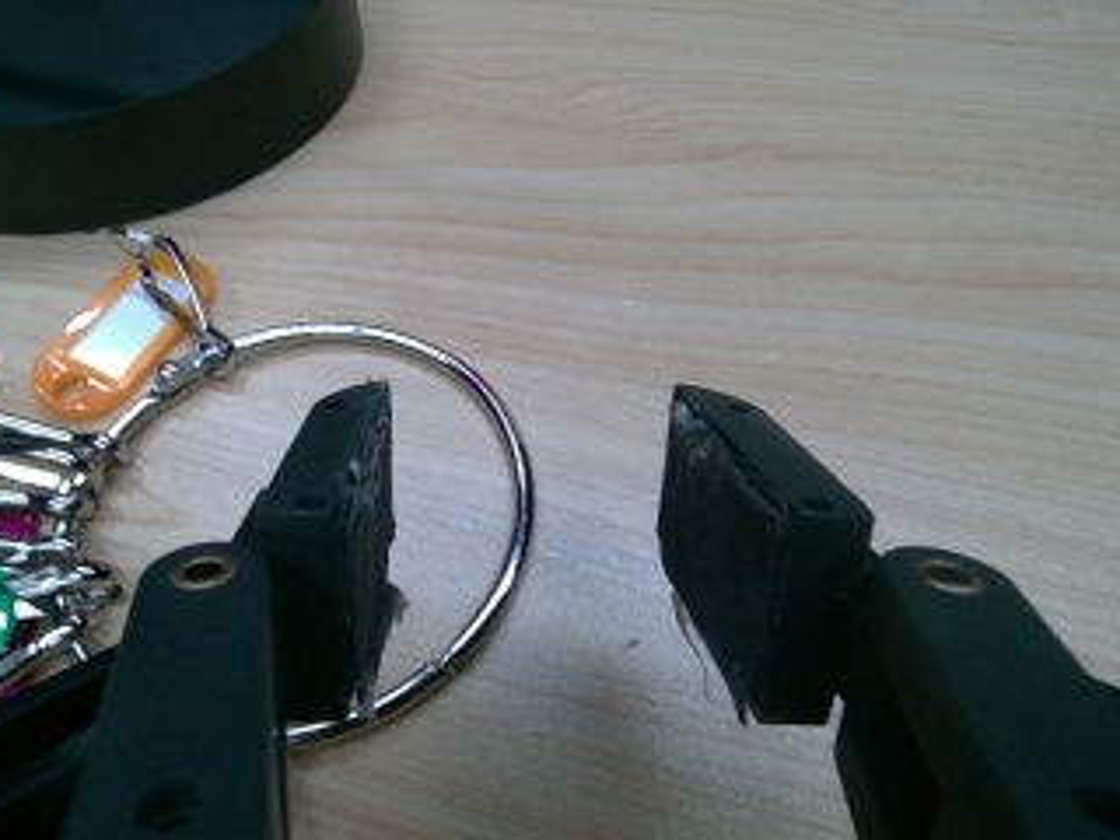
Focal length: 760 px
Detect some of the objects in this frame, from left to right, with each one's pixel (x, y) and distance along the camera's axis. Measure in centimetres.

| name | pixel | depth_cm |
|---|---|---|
| orange key tag | [117, 344] | 16.3 |
| silver metal clasp | [211, 358] | 15.8 |

